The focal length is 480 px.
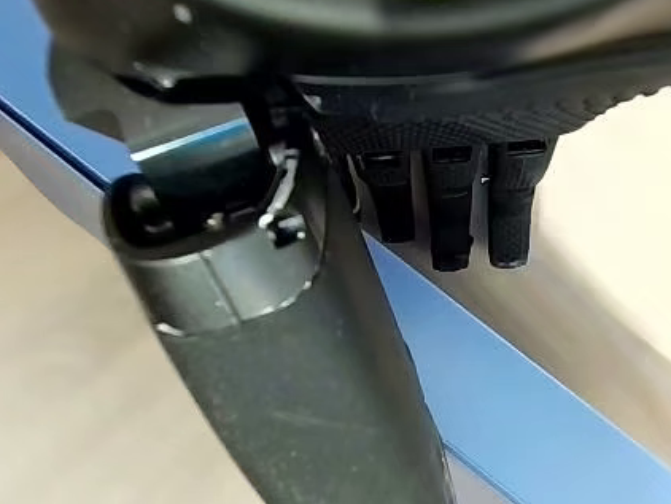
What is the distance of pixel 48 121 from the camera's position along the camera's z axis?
12.5 centimetres

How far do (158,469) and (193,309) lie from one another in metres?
0.268

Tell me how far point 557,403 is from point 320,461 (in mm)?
76

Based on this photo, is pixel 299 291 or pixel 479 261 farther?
pixel 479 261

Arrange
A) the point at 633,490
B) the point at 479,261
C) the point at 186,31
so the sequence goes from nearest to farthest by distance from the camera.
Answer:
the point at 186,31, the point at 633,490, the point at 479,261

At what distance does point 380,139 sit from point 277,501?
0.183 feet

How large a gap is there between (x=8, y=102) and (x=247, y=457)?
0.108m

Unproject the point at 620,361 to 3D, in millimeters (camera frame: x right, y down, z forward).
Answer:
(99, 38, 156)

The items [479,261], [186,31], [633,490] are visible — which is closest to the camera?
[186,31]

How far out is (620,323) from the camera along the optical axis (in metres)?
0.147

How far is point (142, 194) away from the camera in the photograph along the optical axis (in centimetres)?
6.3

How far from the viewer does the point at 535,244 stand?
145 millimetres

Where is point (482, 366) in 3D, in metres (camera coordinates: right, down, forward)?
(0.037, 0.029, 0.116)

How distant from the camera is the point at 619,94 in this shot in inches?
2.29

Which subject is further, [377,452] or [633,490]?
[633,490]

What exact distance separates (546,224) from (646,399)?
82mm

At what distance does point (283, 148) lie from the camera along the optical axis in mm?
59

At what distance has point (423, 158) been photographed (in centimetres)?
11.4

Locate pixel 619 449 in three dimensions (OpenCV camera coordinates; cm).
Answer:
(7.3, 5.1, 11.4)

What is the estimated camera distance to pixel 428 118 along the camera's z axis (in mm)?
61

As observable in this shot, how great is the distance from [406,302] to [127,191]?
0.075 m

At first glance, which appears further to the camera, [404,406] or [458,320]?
[458,320]

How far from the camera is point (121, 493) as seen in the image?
0.272 meters
